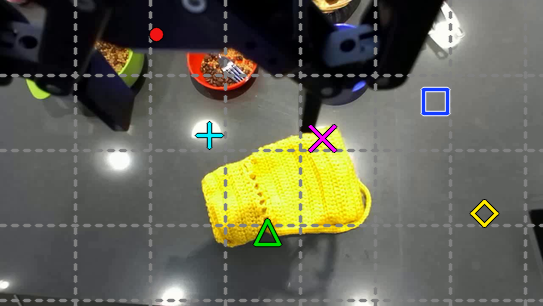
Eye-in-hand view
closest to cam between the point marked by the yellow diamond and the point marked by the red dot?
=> Out of the point marked by the yellow diamond and the point marked by the red dot, closest to the camera is the point marked by the red dot.
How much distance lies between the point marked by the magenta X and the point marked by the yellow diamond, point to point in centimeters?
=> The estimated distance from the point marked by the yellow diamond to the point marked by the magenta X is 30.0 cm.
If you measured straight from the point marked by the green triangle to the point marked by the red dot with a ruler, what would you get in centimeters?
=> The point marked by the green triangle and the point marked by the red dot are 48.3 cm apart.
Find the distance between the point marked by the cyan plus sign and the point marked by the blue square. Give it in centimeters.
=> The point marked by the blue square lies at a distance from the point marked by the cyan plus sign of about 43.1 cm.
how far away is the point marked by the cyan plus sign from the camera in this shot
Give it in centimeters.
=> In this image, the depth of the point marked by the cyan plus sign is roughly 60.7 cm.
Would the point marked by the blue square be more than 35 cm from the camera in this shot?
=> yes
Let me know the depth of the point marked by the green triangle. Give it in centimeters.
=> From the lens, the point marked by the green triangle is about 54.0 cm away.
